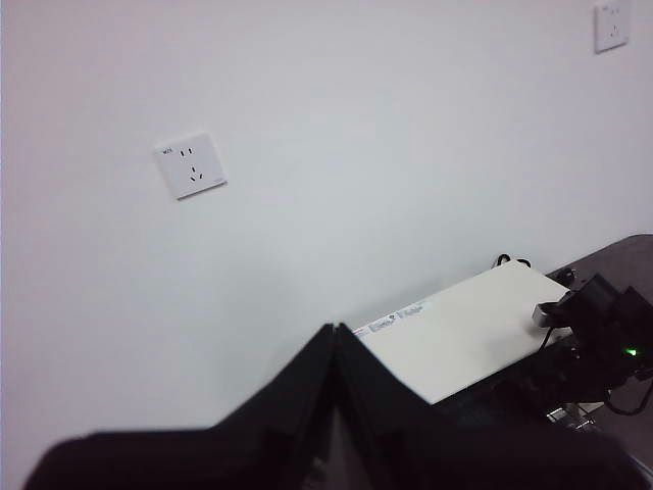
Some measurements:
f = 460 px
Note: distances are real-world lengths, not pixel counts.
<question>distance between point 353,327 and point 51,350?</question>
<answer>Somewhere around 21.5 inches.</answer>
<question>distance between point 423,248 and point 441,196?</question>
<answer>Somewhere around 4.5 inches.</answer>
<question>distance between point 609,322 and point 120,256?</question>
<answer>Somewhere around 27.1 inches.</answer>
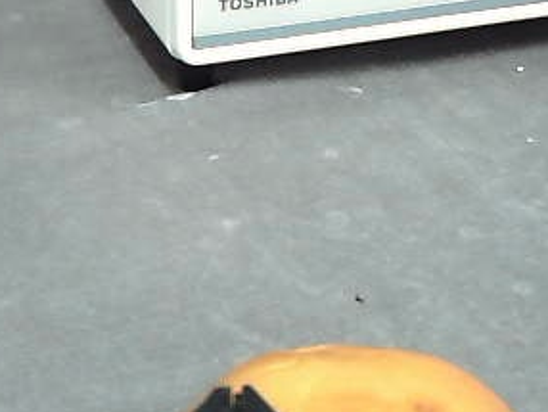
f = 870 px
<question>distance between point 45,146 and point 309,386?</question>
<answer>Somewhere around 9.6 inches.</answer>
<question>distance between point 23,265 and point 443,240?</question>
<answer>Somewhere around 6.6 inches.</answer>
<question>distance between point 25,183 and point 144,169?</question>
<answer>Somewhere around 2.1 inches.</answer>
